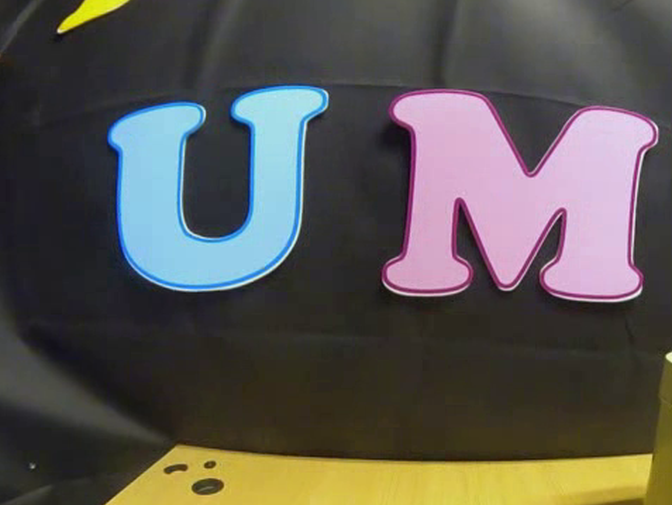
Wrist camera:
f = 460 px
(1) The spot at pixel (x=182, y=114) — depth in centimetres? Just the number.
Solution: 63.9
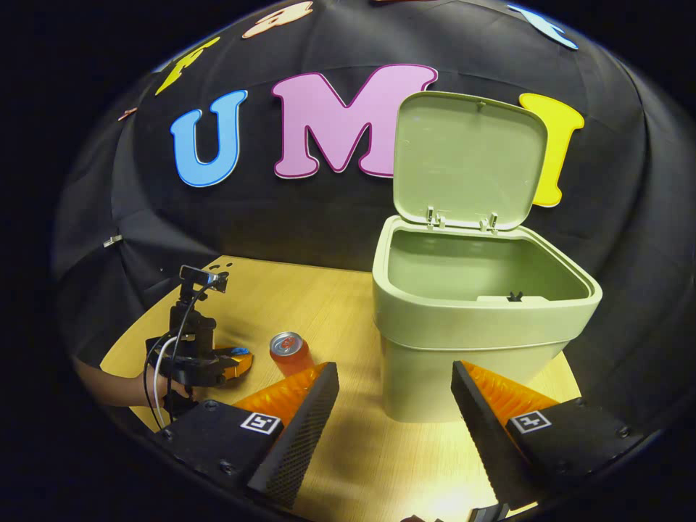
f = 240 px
(2) The spot at pixel (x=285, y=154) — depth in centimetres? Just the number.
Solution: 46.6
